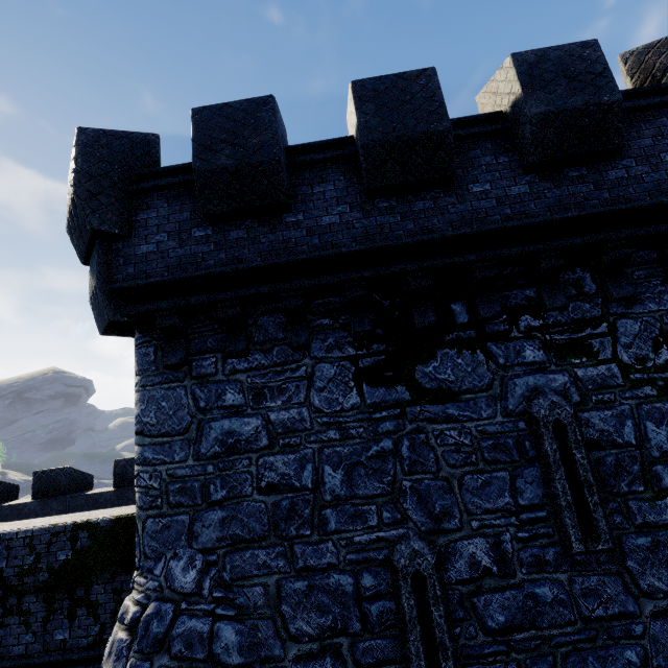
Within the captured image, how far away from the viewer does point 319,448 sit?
501 cm

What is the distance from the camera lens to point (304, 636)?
14.7 feet

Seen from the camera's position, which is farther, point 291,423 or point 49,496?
point 49,496

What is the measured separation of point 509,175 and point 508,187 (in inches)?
8.2

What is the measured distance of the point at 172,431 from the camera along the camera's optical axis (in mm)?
5199

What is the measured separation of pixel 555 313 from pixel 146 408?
21.7 ft

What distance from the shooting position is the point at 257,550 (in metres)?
4.76

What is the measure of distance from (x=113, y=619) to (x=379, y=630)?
6.17 meters

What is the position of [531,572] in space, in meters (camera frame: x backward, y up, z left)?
(-4.49, -3.20, -2.66)

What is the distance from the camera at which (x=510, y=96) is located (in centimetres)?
528

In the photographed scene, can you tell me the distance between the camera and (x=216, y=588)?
4.62m

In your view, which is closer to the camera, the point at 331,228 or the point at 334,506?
the point at 334,506

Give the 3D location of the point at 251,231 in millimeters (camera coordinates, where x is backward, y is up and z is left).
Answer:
(-5336, 1642, 1326)

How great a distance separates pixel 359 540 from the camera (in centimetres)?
470

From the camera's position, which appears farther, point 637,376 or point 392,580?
point 637,376

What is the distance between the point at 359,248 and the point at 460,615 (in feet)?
17.2

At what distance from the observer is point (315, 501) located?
15.9ft

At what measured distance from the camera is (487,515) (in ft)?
15.3

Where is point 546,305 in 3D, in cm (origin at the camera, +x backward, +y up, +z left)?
(-511, 44, -325)

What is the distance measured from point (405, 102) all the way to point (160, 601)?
25.9 feet

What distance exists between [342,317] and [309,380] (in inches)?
44.9
